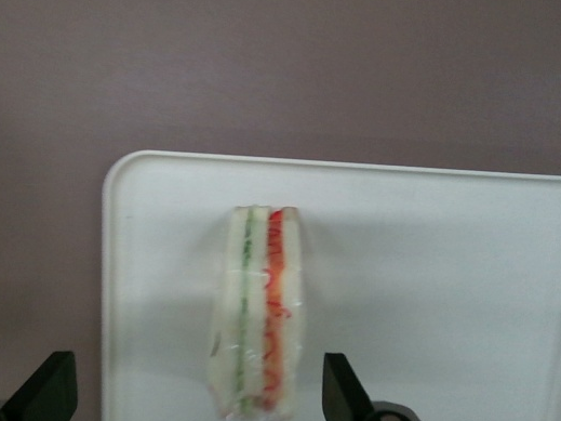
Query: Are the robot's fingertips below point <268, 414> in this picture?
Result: no
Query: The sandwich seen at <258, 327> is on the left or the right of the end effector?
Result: right
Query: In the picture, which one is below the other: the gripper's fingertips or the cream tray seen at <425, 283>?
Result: the gripper's fingertips
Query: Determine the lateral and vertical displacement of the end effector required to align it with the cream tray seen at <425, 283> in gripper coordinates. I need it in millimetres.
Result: 164 mm right, 22 mm down
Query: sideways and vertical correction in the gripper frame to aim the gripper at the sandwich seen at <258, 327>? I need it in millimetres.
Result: 28 mm right, 27 mm down
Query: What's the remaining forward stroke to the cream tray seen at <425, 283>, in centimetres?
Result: 16.3 cm
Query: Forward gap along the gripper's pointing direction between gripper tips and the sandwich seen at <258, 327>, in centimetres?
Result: 9.1 cm
